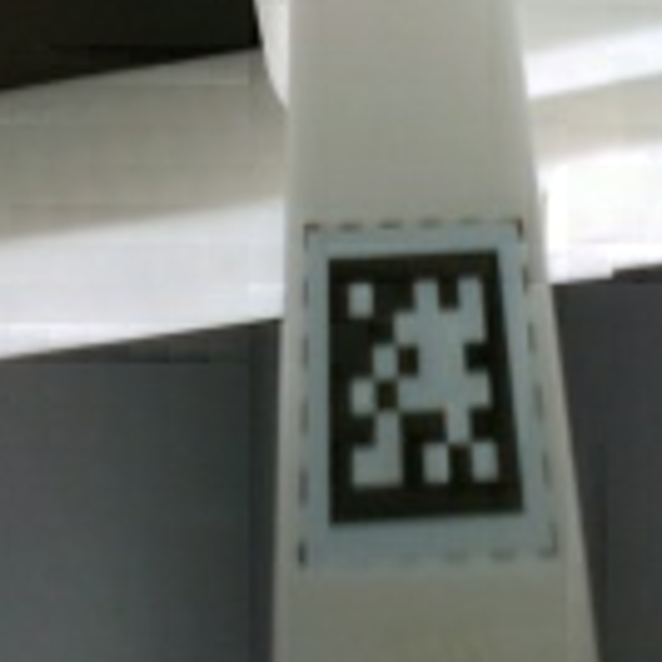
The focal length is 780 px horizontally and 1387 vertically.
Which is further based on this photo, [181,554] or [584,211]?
[181,554]

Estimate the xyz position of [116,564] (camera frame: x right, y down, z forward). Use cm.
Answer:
(-7.5, 4.7, 28.2)

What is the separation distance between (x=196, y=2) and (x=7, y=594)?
0.567 ft

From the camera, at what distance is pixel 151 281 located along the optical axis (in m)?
0.173

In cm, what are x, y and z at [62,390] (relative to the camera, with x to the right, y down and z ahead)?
(-8.1, 1.0, 24.2)

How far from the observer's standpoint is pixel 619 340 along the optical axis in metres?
0.223

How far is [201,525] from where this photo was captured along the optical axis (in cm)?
27.0

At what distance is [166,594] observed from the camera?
0.952ft

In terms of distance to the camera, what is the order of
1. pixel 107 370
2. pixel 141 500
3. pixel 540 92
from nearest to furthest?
pixel 540 92 → pixel 107 370 → pixel 141 500

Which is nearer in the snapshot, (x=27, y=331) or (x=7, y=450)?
(x=27, y=331)

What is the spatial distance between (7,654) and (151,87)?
7.25 inches

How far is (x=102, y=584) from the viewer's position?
0.288 meters

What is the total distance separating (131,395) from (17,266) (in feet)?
0.236

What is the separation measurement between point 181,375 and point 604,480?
0.136 m

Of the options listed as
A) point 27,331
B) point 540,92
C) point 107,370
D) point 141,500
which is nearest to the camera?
point 540,92

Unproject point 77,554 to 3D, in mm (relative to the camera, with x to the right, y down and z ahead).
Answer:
(-88, 44, 280)

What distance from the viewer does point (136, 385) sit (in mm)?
239

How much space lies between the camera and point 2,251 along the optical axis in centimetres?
17.1

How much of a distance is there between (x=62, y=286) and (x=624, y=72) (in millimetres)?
121

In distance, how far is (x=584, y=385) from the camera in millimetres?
232

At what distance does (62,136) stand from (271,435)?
0.090 m

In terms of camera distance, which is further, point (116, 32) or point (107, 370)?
point (107, 370)

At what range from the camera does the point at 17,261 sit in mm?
171
